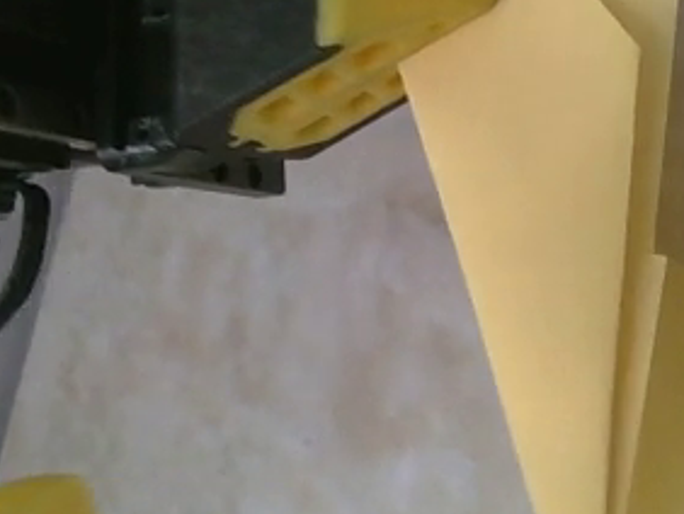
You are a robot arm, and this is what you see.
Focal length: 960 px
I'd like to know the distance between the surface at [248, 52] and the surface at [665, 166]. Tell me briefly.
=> That's roughly 0.140 metres.
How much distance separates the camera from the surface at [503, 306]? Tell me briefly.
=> I'd estimate 0.179 metres.
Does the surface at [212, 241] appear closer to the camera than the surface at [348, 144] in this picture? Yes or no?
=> No.
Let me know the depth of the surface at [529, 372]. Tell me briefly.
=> 0.176 metres or so.
